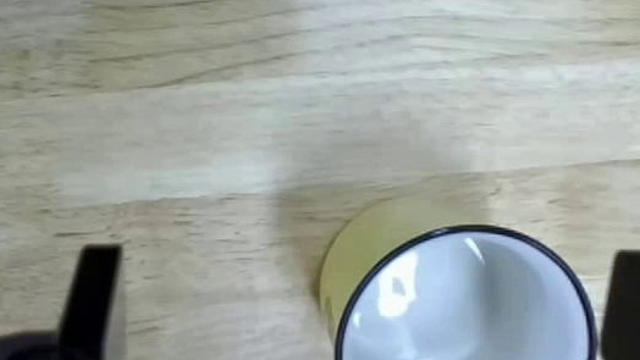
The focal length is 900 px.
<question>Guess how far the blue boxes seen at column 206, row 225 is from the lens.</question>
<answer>Blue boxes not visible</answer>
<question>Estimate the true distance between the cup seen at column 467, row 350 and the spot at column 25, row 170.</question>
<answer>21.6 cm</answer>
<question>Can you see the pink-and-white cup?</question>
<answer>No</answer>
